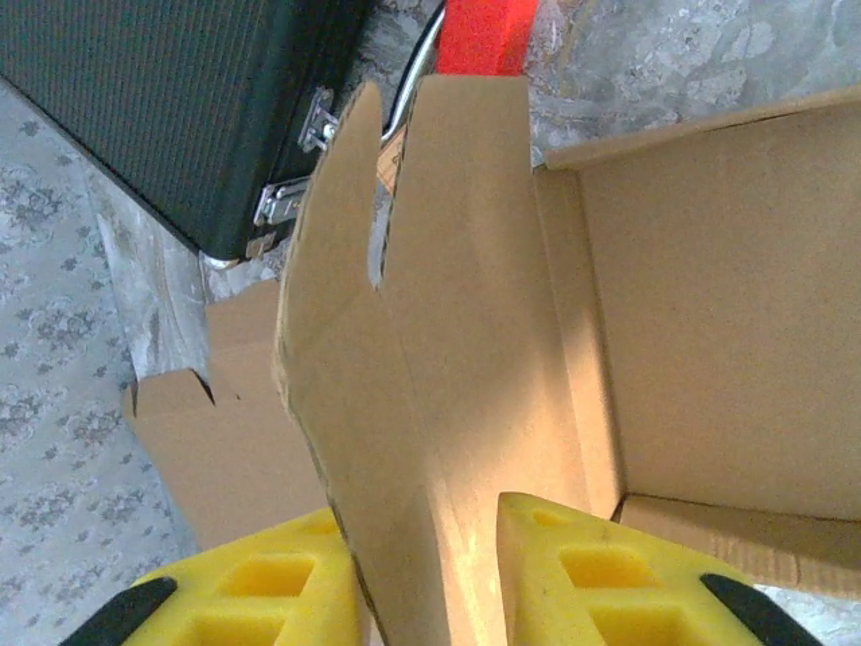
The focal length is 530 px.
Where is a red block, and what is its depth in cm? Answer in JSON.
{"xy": [486, 32], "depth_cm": 21.1}
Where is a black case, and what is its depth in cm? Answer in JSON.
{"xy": [183, 94], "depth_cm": 25.3}
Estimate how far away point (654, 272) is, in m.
0.247
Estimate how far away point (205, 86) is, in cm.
24.5
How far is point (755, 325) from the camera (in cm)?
23.5
